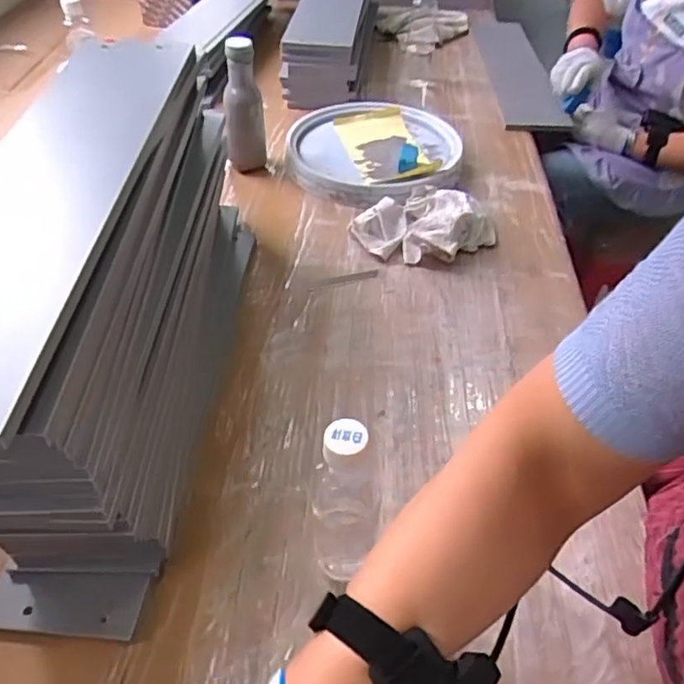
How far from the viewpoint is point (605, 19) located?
4.483 ft

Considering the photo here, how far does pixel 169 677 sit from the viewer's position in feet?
1.620

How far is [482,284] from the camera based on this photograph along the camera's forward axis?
867 millimetres

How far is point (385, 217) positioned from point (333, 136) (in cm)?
29.7

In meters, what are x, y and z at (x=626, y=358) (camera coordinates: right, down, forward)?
(0.132, 0.008, 0.286)

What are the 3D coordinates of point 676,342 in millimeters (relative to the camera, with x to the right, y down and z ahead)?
(146, 0, 269)

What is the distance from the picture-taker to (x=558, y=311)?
818 mm

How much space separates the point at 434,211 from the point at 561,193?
0.446 meters

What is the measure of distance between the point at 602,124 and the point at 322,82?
58.1cm

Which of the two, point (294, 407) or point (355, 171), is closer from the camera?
point (294, 407)

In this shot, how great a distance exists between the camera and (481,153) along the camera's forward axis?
115.6cm

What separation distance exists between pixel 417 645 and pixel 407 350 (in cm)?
47.2

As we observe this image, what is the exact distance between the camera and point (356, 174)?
1034 millimetres

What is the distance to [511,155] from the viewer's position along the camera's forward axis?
3.835 feet

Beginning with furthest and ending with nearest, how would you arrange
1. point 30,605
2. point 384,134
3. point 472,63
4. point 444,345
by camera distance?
point 472,63
point 384,134
point 444,345
point 30,605

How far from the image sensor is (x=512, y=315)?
2.677 ft

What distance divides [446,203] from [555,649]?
617 millimetres

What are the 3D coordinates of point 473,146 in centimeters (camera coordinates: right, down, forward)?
(24.8, -36.8, 116.4)

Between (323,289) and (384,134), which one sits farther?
(384,134)

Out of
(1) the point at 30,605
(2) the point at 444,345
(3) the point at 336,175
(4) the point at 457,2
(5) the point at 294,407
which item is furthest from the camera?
(4) the point at 457,2

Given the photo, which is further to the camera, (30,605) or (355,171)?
(355,171)

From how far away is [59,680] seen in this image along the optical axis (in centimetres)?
48.5

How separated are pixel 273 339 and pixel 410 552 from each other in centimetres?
44.7
